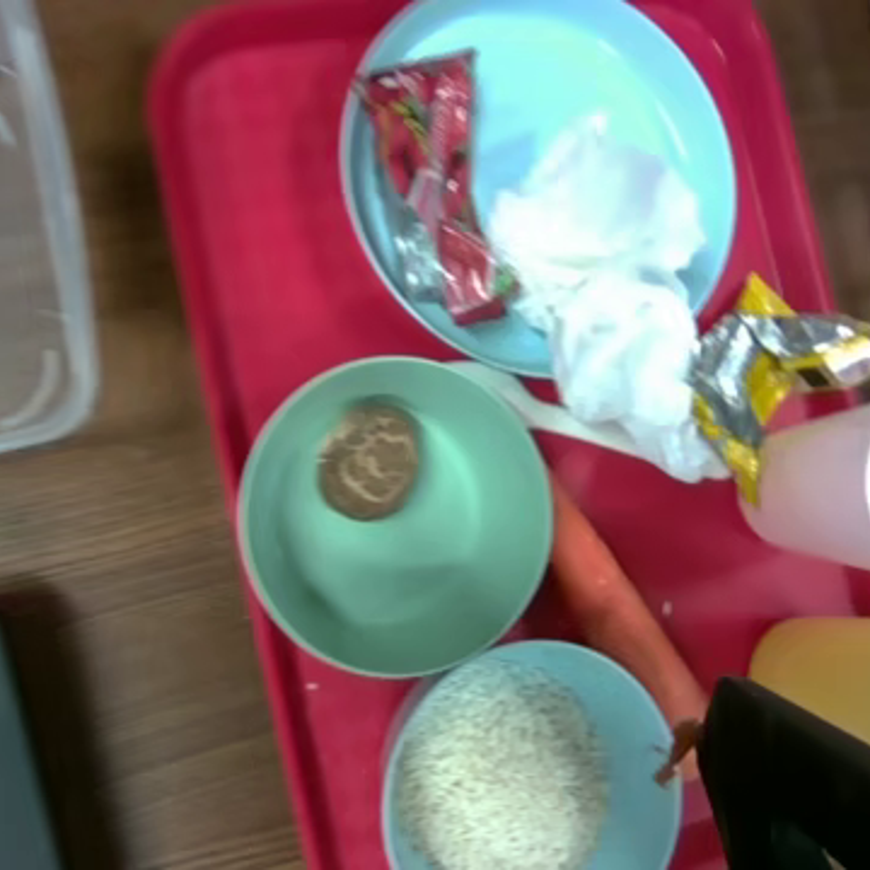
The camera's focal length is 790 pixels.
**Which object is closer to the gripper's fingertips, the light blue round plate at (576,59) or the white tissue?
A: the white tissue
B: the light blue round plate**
A

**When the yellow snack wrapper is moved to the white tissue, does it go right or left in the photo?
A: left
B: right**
A

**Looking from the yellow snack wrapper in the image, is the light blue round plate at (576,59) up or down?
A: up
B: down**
A

